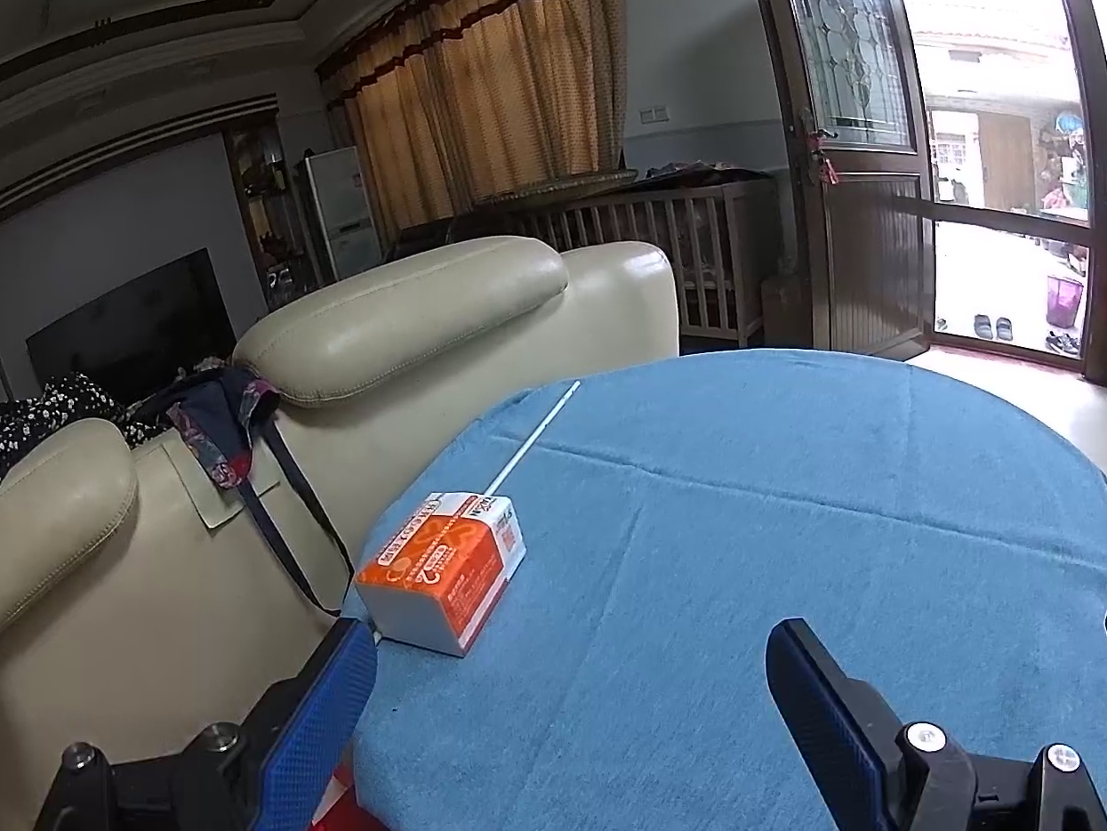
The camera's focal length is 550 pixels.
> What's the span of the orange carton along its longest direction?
6 in
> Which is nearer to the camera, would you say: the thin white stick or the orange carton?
The orange carton
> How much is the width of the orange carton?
4 in
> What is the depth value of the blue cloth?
12 in
